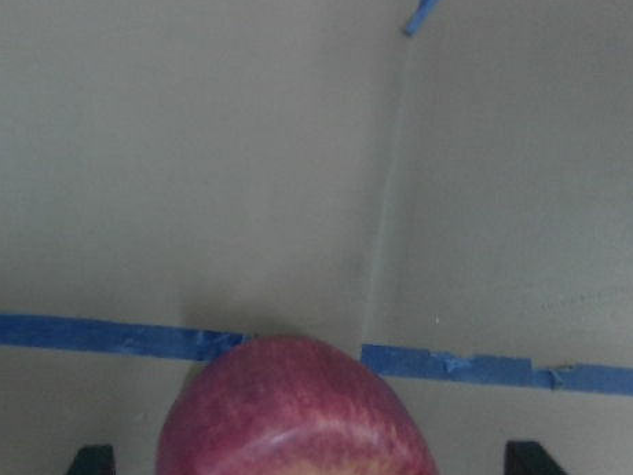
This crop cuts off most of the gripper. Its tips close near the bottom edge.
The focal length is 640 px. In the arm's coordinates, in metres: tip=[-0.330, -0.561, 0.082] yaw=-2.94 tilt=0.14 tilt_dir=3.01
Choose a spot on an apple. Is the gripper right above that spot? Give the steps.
Apple: at (293, 453)
Where the gripper would land: (298, 440)
Offset right in the picture ≈ -0.002 m
Offset up in the picture ≈ -0.003 m
Picture right, in the arm's axes = (cos(yaw), sin(yaw)) = (cos(-2.94), sin(-2.94)) = (-0.980, -0.200)
Picture up, in the arm's axes = (-sin(yaw), cos(yaw)) = (0.200, -0.980)
Move = offset right × picture right + offset up × picture up = -0.002 × (-0.980, -0.200) + (-0.003) × (0.200, -0.980) = (0.001, 0.003) m
Goal = tip + move = (-0.330, -0.561) + (0.001, 0.003) = (-0.329, -0.558) m
Distance to move = √(0.001² + 0.003²) = 0.003 m
Lined up (within 0.02 m)? 0.003 < 0.02, so yes
